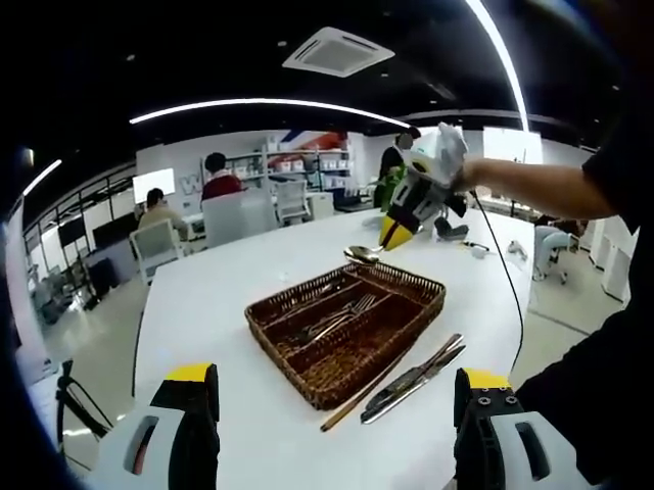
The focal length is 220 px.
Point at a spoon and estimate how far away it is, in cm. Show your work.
Pixel: (364, 255)
Edges: (345, 255), (378, 255)
Size in pixels = 378 − 345 = 33 px
True size ≈ 4.7 cm
Depth = focal length × true size ÷ size in pixels = 220 × 4.7 ÷ 33 = 31.3 cm
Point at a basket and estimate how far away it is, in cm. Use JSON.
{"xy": [328, 368], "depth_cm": 31.1}
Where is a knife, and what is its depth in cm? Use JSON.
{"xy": [371, 413], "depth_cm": 23.4}
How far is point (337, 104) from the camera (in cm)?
333.4
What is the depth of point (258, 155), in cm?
428.8
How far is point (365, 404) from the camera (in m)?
0.250
